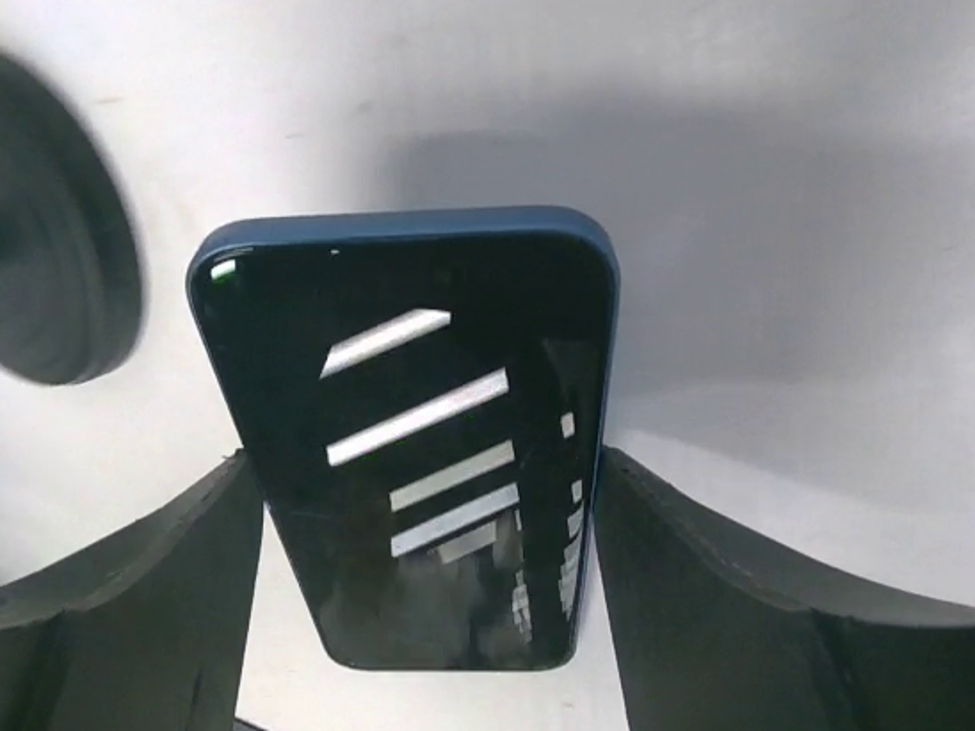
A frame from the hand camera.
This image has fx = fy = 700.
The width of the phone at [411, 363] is 6.8 cm.
